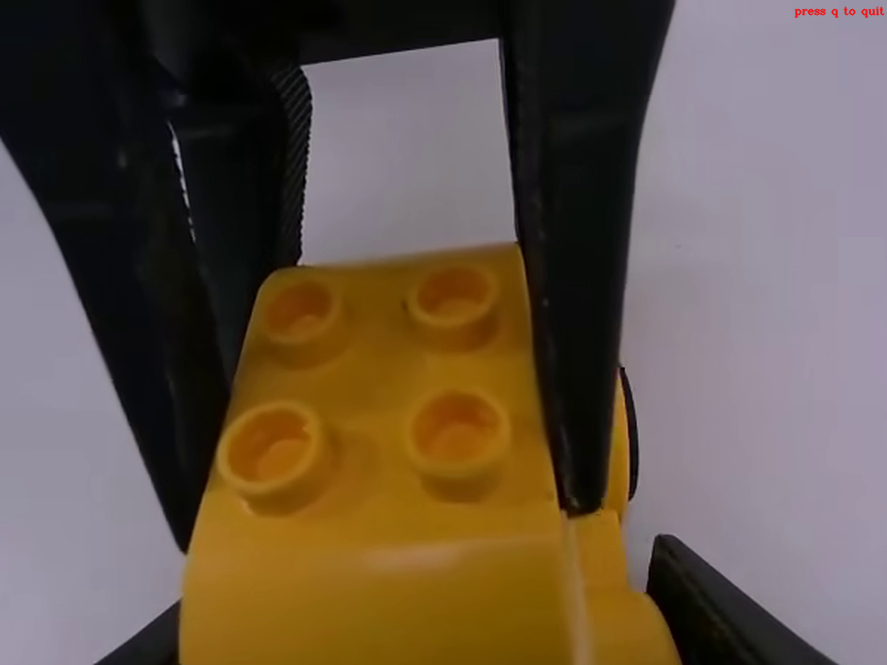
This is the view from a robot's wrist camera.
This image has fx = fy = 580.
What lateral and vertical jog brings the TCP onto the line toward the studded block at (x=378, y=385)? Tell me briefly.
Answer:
0.9 centimetres to the left and 4.4 centimetres up, then it's aligned.
